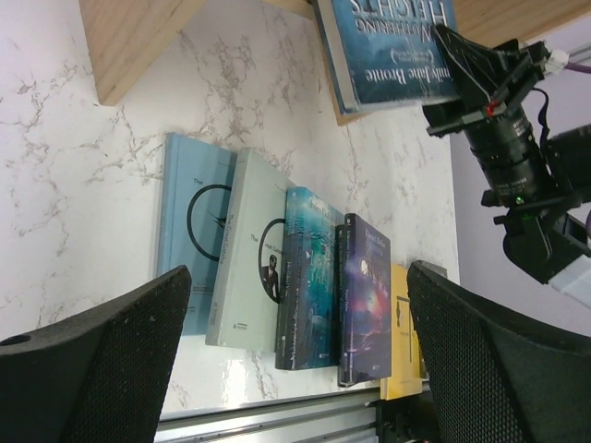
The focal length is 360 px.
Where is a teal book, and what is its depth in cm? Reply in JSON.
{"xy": [307, 343], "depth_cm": 42.1}
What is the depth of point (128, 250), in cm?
35.4
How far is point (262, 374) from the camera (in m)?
0.44
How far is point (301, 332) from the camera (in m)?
0.41
